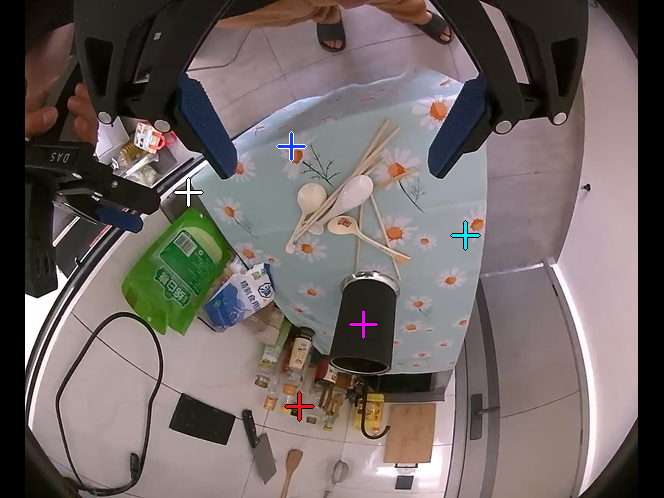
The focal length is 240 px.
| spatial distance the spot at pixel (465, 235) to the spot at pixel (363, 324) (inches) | 8.6 |
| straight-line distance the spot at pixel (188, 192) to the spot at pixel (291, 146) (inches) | 9.5 |
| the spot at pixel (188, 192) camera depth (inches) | 15.4 |
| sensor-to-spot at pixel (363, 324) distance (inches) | 14.3 |
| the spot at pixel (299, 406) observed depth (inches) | 23.8 |
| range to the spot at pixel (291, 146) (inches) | 11.7 |
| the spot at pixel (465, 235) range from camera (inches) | 13.1 |
